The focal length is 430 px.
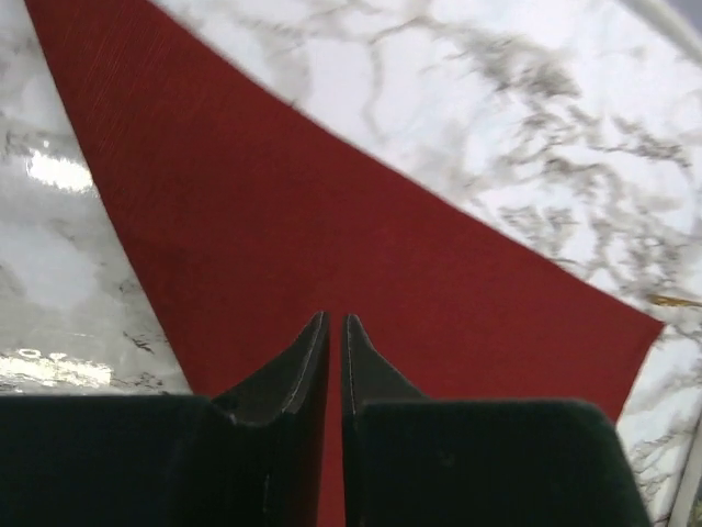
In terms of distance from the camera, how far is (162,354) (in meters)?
0.214

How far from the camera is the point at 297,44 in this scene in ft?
0.706

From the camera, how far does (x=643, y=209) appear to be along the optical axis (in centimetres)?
34.1

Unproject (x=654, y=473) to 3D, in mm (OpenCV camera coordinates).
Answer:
(290, 197, 410)

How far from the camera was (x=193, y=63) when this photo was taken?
0.644ft

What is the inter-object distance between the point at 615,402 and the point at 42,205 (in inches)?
16.76

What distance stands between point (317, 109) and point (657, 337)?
35.5 cm

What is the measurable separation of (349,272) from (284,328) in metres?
0.048

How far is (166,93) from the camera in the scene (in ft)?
0.634

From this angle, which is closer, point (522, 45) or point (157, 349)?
point (157, 349)

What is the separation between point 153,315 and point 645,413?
1.378ft

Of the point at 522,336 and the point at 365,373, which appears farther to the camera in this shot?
the point at 522,336

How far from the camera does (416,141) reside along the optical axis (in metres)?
0.251

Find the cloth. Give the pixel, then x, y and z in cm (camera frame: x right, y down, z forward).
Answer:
[329, 209], at (-1.3, -3.2, 23.5)

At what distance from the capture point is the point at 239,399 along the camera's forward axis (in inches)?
2.98

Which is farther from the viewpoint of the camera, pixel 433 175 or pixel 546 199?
pixel 546 199

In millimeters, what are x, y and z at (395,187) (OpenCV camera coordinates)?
(24, -47, 249)

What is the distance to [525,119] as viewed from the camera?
280mm
